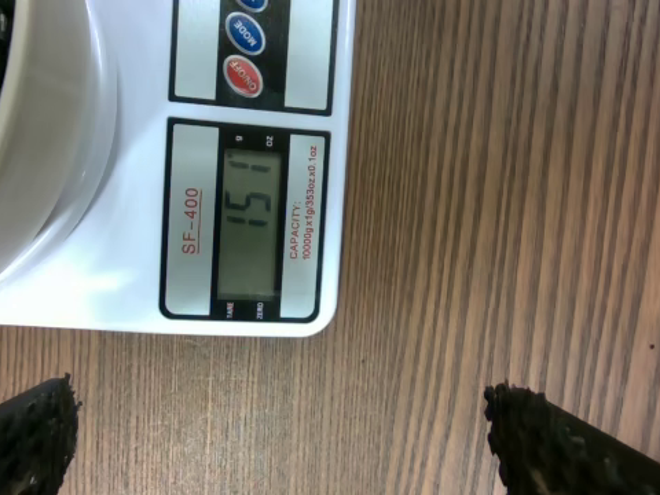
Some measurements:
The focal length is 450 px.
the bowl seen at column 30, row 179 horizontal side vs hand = left
